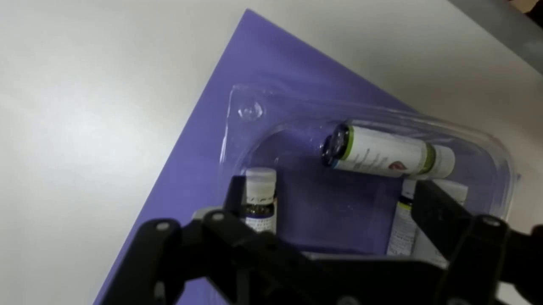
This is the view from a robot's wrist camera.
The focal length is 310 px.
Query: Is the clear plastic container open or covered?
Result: The clear plastic container is open at the top.
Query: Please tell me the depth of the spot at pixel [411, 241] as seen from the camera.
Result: 23.0 centimeters.
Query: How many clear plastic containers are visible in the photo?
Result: There is one clear plastic container.
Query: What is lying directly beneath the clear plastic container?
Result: A flat purple sheet lies beneath the container, on top of a pale surface.
